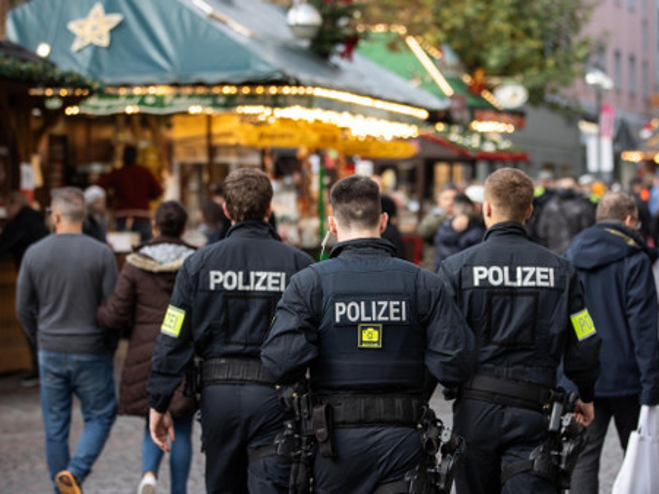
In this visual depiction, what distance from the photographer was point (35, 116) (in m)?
16.7

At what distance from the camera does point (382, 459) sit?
496cm

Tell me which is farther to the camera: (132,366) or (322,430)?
(132,366)

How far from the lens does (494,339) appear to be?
5.64 meters

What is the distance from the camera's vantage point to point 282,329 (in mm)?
5011

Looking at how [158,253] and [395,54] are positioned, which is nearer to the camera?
[158,253]

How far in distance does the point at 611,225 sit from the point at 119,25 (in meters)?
10.3

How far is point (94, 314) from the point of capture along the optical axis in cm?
807

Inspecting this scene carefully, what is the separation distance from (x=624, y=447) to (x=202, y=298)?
2.85 meters

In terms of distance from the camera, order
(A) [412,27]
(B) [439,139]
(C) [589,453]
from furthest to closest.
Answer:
(A) [412,27], (B) [439,139], (C) [589,453]

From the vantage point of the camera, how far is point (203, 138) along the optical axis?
1882 centimetres

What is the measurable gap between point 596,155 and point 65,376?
23.7 m

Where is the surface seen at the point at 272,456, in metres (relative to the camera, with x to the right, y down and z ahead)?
(-0.24, 0.89, 5.79)

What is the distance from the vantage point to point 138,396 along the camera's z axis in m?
7.54

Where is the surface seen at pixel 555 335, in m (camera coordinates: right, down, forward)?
(0.95, 0.37, 5.67)

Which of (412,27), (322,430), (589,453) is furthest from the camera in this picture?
(412,27)

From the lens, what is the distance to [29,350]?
13.8m

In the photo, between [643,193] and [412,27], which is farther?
[412,27]

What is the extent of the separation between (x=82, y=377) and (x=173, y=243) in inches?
40.0

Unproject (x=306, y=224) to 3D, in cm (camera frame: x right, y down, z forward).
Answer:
(-31, -30, 1814)

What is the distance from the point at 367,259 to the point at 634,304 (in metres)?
2.58

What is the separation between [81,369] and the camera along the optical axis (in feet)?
26.3

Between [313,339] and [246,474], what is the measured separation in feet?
4.20
